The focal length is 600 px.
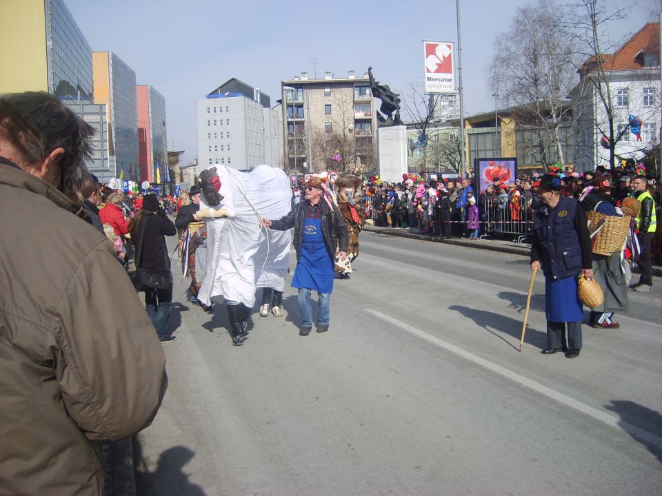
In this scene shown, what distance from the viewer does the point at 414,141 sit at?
67.1m

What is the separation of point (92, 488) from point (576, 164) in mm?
47760

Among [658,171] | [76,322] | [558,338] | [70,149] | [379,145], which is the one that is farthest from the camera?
[379,145]

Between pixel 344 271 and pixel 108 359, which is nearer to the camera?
pixel 108 359

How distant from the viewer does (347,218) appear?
39.1 ft

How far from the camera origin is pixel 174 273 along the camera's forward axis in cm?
1378

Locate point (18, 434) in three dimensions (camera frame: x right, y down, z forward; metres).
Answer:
(-0.77, 0.46, 1.48)

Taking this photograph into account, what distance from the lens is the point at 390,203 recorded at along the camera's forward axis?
26391mm

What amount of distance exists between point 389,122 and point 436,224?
14368 millimetres

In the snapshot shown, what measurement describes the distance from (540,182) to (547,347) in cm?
177

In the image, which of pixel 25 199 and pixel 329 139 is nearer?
pixel 25 199

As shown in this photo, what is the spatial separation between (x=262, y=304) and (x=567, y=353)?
171 inches

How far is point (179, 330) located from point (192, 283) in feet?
6.10

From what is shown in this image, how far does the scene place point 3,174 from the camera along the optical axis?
1.60 metres

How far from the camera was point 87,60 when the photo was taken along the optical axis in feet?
159

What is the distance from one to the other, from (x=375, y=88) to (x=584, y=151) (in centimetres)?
1422

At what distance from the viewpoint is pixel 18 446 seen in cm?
148

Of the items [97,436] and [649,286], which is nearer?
[97,436]

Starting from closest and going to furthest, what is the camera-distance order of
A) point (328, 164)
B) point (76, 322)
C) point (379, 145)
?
1. point (76, 322)
2. point (379, 145)
3. point (328, 164)

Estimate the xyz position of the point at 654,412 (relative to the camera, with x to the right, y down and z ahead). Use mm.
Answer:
(2569, 1311, 4738)

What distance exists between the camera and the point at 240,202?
7.14m

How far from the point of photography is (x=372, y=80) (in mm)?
36000

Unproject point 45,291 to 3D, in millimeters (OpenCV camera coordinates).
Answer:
(-722, 109, 1512)
